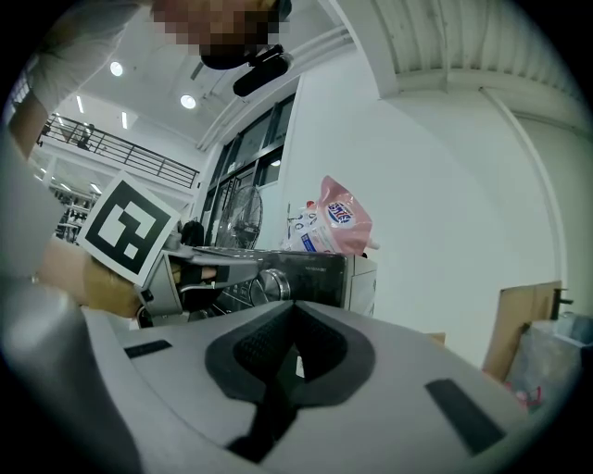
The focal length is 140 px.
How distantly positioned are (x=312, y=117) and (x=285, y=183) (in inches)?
35.40

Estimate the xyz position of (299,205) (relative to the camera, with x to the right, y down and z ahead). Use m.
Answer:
(0.024, -0.246, 1.173)

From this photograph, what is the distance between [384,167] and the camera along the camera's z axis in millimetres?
806

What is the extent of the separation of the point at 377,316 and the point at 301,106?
240.7 cm

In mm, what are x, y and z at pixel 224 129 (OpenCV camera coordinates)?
(-2328, -3415, 3572)

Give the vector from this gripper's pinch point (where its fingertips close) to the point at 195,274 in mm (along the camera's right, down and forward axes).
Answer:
(-88, -16, 5)

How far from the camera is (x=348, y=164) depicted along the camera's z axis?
38.09 inches

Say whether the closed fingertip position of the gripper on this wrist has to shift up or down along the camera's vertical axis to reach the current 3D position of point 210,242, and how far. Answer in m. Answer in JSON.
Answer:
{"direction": "down", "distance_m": 0.113}

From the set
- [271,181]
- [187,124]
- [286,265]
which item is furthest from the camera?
[187,124]

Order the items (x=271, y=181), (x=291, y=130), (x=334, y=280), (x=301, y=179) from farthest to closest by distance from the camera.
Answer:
(x=271, y=181)
(x=291, y=130)
(x=301, y=179)
(x=334, y=280)

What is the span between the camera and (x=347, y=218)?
261mm

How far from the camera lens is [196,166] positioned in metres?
4.229

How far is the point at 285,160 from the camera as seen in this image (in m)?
1.409

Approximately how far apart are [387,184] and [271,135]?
2.635 m

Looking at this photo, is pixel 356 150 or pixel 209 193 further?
pixel 209 193

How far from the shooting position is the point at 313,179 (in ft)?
3.742

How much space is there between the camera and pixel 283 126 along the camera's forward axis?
240.8cm

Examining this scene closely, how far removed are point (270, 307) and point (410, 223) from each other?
0.890m

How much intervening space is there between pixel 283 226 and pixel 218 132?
4788 millimetres

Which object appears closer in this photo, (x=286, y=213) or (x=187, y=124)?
(x=286, y=213)

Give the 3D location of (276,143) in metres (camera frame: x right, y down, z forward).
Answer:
(-0.333, -1.505, 2.036)

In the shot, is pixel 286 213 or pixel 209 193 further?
pixel 209 193

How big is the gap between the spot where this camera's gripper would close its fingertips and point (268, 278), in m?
0.084

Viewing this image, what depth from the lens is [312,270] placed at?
0.567 ft

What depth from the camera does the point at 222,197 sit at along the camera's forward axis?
302.3 cm

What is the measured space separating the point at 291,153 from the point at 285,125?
1.609 m

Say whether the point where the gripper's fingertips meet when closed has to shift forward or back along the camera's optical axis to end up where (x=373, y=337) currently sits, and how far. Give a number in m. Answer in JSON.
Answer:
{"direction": "back", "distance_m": 0.050}
